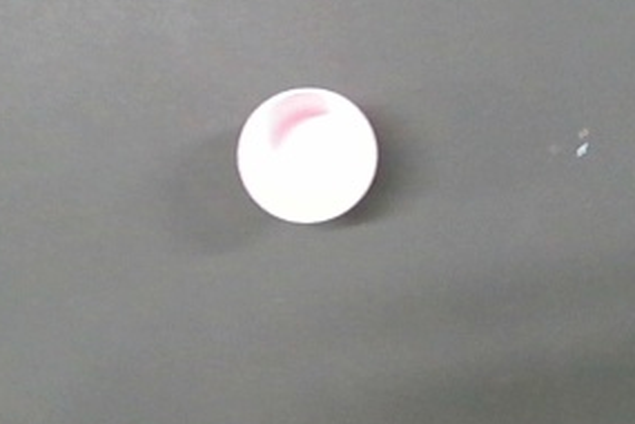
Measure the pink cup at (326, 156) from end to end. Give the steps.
Physical size ≈ 8.1 cm
Opposite edges: (237, 156), (377, 156)
Size in pixels = 377 - 237 = 140 px
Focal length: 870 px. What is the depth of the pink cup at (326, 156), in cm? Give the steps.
Depth = focal length · physical size / size in pixels = 870 · 8.1 / 140 = 50.3 cm
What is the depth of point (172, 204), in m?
0.577
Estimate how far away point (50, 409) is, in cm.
60.2
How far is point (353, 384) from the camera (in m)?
0.600
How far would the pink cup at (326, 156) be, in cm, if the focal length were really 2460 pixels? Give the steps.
Depth = focal length · physical size / size in pixels = 2460 · 8.1 / 140 = 142.3 cm
